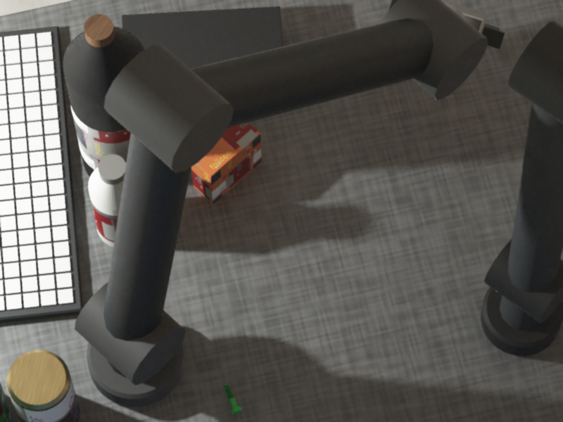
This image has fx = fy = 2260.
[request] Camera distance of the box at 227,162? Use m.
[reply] Around 2.49 metres
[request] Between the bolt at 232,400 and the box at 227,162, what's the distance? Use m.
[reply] Around 0.26 metres
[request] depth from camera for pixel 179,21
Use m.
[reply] Around 2.59 metres
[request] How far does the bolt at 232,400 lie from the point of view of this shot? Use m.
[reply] Around 2.45 metres
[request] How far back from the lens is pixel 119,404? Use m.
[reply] Around 2.45 metres
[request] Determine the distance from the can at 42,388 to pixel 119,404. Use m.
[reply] Around 0.14 metres
